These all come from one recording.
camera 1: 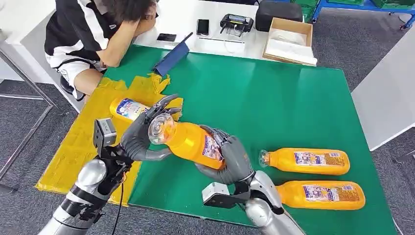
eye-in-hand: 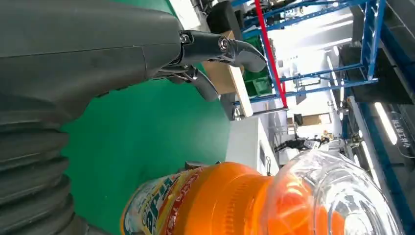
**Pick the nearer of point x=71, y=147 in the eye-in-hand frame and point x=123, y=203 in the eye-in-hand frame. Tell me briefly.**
Closer: point x=71, y=147 in the eye-in-hand frame

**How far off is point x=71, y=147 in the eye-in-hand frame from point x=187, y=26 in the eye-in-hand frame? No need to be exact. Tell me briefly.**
My estimate is 60 cm.

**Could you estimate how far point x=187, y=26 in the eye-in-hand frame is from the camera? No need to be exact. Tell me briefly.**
Roughly 77 cm from the viewpoint.

